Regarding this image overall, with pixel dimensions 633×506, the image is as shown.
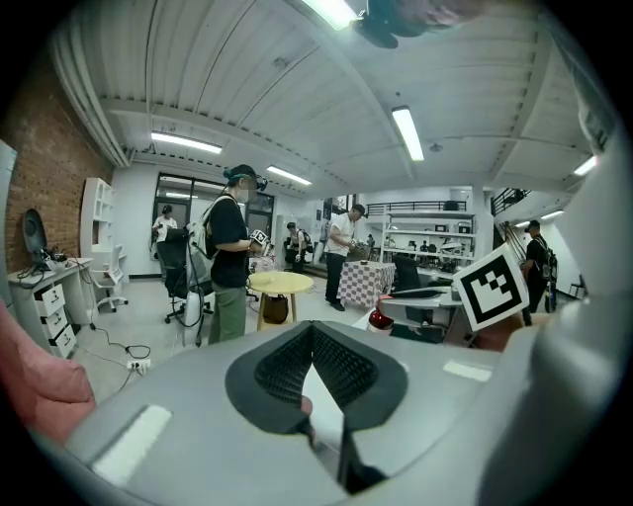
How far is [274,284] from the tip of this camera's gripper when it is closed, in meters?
1.135

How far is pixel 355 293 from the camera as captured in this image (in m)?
2.245

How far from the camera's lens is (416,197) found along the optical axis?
5.296 meters

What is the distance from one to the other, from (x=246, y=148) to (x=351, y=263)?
3143 mm

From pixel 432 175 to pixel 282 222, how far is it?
14.770 feet

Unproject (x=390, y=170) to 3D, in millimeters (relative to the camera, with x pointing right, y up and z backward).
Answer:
(1854, 1923, -3103)

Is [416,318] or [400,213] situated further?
[400,213]

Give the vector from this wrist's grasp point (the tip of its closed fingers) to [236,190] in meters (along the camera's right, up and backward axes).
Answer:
(-0.539, 0.476, -0.831)

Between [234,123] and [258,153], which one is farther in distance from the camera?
[258,153]

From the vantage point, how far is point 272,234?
5.215m

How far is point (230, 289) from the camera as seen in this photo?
838 millimetres

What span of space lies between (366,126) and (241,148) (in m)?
2.494

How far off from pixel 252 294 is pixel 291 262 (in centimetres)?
221.9

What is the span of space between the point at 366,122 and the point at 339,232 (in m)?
1.760

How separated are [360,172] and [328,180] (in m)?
0.881

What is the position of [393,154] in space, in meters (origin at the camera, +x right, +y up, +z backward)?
(1.584, 1.895, -2.446)

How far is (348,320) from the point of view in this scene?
204.3 cm

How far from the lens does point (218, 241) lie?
77.0 cm

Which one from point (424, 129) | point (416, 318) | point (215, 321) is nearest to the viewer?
point (416, 318)

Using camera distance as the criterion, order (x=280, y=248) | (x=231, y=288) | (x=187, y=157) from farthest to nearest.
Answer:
(x=280, y=248) > (x=187, y=157) > (x=231, y=288)

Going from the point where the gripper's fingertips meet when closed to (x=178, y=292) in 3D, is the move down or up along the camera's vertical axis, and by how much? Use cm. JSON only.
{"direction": "down", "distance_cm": 42.1}

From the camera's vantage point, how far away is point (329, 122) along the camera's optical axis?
187.0 cm

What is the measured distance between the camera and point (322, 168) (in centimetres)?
349.7

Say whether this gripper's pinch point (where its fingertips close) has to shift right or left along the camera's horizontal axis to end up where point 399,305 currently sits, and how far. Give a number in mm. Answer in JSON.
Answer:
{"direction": "right", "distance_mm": 111}

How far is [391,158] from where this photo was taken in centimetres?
259.8

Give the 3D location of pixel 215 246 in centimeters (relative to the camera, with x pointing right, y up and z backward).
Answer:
(-58.4, 2.3, -80.3)

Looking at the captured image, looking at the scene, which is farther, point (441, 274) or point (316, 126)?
point (441, 274)
